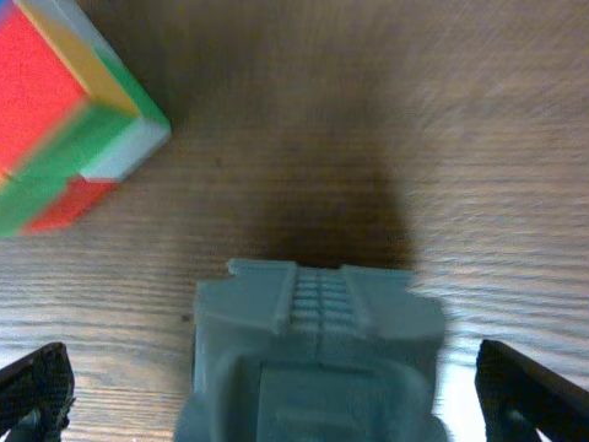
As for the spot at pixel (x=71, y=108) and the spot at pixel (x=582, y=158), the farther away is the spot at pixel (x=582, y=158).
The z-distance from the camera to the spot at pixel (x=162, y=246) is 13 cm.
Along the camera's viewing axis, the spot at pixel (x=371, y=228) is 13 cm out.
